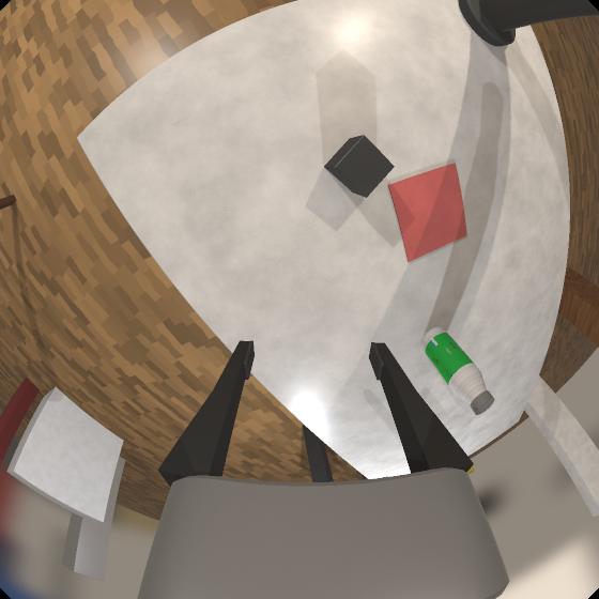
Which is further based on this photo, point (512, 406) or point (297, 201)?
point (512, 406)

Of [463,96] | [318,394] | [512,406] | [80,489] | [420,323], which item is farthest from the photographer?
[80,489]

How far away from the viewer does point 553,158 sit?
0.729 feet

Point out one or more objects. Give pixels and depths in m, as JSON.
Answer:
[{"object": "bottle", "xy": [457, 369], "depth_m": 0.273}, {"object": "cube", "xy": [359, 166], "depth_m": 0.187}, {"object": "tile", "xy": [429, 210], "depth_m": 0.249}]

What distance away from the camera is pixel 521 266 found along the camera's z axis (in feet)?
1.029

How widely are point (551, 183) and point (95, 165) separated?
615 millimetres

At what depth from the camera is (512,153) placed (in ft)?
0.723

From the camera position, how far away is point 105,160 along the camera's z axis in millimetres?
177

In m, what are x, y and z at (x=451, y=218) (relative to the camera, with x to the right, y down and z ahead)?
(0.179, -0.095, 0.257)

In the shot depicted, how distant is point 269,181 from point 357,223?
0.098 meters

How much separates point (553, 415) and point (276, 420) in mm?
2013

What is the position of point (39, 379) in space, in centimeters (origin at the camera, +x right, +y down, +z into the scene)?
(-181.9, 55.7, 108.4)

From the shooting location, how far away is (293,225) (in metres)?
0.244

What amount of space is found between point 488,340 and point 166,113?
0.571 meters

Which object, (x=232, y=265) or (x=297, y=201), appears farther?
(x=232, y=265)

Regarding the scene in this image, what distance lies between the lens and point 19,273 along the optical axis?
75.3cm

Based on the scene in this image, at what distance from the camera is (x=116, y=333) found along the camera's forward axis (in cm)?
100.9

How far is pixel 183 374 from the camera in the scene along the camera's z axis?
3.875ft
